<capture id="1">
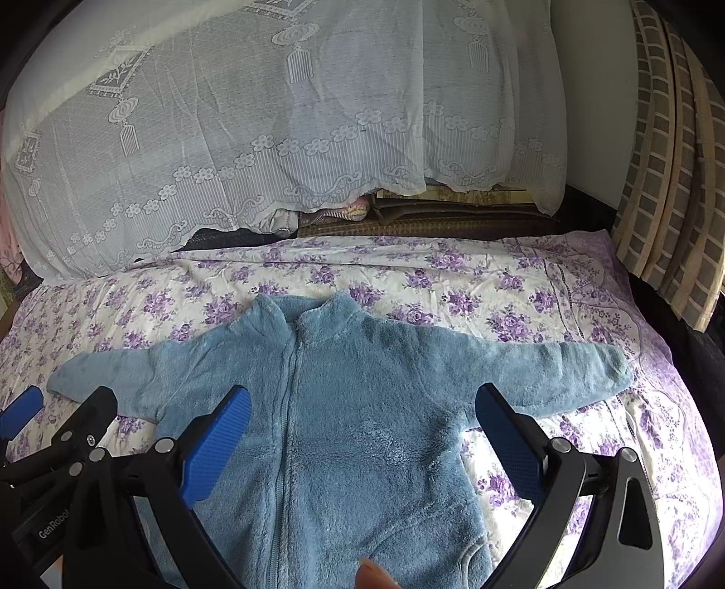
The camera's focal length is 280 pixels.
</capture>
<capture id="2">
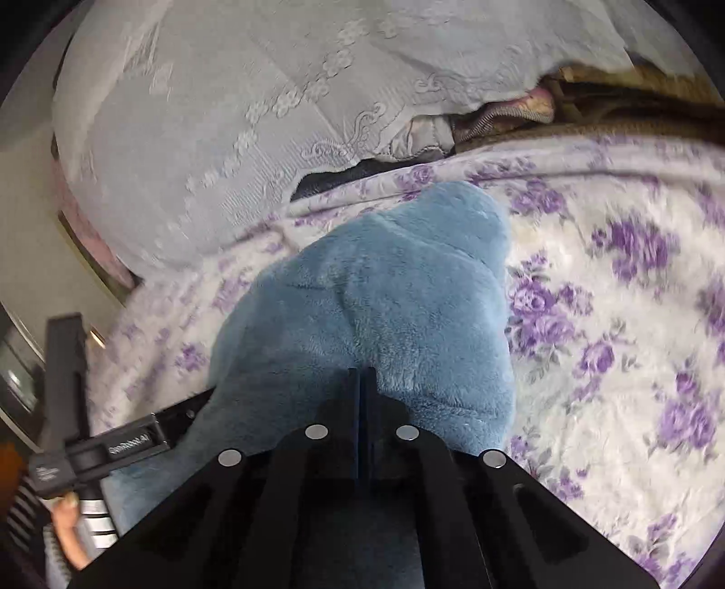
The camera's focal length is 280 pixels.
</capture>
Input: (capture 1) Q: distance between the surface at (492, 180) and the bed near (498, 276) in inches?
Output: Roughly 12.4 inches.
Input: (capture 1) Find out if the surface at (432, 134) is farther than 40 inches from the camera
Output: no
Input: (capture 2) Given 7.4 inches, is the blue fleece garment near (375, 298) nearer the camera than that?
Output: yes
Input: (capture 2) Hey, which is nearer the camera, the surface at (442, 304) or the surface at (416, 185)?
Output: Looks like the surface at (442, 304).
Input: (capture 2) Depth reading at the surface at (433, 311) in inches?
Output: Estimated at 4.4 inches.
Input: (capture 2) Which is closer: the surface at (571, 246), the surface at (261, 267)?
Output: Going with the surface at (571, 246).
